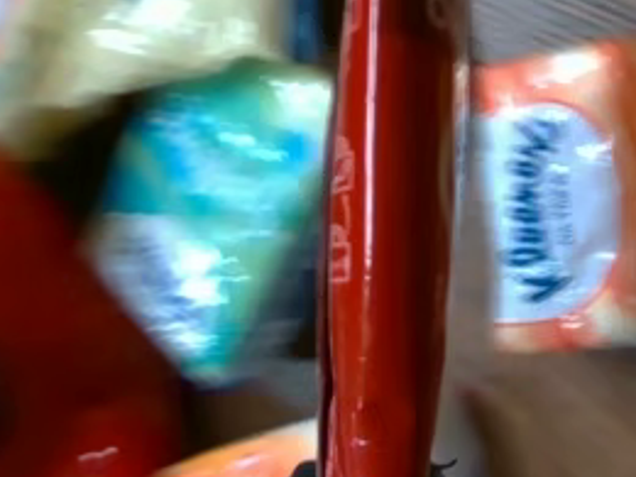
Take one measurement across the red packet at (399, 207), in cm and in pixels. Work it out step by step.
Physical size ≈ 1.2 cm
Opposite edges: (328, 201), (450, 212)
Apparent size = √((450 − 328)² + (212 − 201)²) = 122 px
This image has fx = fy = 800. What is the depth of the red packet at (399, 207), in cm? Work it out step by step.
Depth = focal length × physical size / apparent size = 800 × 1.2 / 122 = 7.9 cm
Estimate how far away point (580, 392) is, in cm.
15.4
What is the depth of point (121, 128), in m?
0.19
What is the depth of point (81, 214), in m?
0.20
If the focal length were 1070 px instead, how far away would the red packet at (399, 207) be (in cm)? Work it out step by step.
Depth = focal length × physical size / apparent size = 1070 × 1.2 / 122 = 10.5 cm
